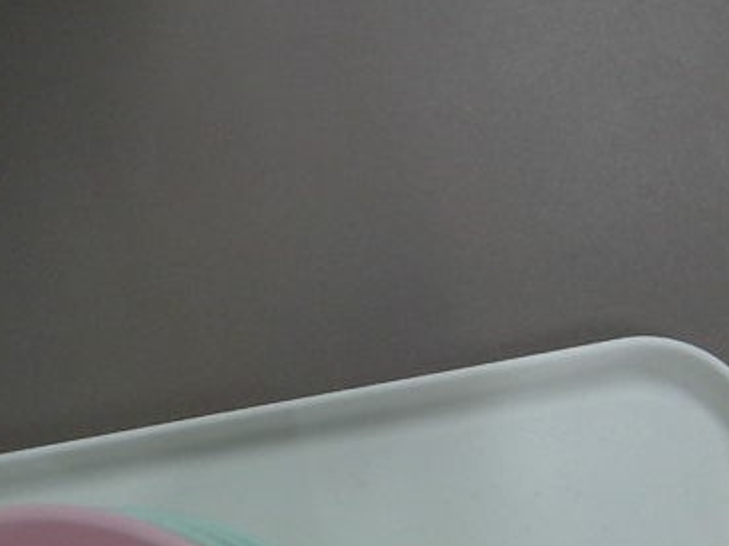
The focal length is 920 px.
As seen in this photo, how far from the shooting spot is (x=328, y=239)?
29.9 centimetres

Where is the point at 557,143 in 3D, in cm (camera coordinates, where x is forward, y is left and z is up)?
(30.0, -6.2, 4.2)

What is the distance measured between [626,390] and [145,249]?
0.523 ft

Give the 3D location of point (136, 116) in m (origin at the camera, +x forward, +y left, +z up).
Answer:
(0.319, 0.078, 0.054)

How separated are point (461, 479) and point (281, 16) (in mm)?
170

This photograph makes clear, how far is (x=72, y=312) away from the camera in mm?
301

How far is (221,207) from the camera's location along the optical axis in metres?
0.306

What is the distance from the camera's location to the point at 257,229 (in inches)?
11.91

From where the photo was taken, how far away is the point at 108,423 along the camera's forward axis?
0.289m

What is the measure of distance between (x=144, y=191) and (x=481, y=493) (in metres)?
0.149

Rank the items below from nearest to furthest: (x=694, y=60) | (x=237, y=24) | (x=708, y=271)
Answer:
(x=708, y=271)
(x=694, y=60)
(x=237, y=24)

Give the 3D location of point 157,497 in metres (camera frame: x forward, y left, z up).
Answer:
(0.278, 0.063, -0.069)

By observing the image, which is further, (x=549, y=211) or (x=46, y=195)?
(x=46, y=195)

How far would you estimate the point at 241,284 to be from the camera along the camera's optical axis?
0.976ft

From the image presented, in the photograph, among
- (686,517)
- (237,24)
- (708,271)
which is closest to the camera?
(686,517)

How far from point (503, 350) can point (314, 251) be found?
0.068 metres

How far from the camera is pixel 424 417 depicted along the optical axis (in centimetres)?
27.6

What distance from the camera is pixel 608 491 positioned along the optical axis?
264 millimetres

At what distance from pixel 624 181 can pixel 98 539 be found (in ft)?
0.623

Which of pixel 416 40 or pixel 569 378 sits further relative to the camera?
pixel 416 40

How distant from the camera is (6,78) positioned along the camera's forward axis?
0.329m

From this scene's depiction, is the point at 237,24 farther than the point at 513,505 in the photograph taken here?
Yes
